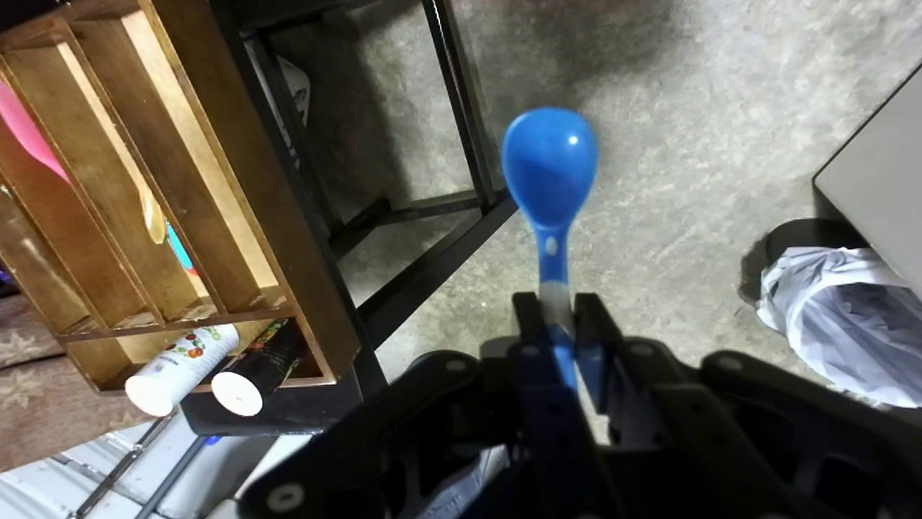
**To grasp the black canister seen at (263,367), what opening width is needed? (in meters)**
around 0.038 m

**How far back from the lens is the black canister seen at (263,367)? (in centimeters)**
around 40.9 cm

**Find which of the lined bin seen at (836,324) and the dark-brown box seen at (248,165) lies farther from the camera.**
the lined bin

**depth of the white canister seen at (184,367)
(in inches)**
around 17.7 in

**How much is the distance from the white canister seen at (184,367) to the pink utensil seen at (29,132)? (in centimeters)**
around 21.9 cm

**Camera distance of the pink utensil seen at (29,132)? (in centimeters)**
around 41.6 cm

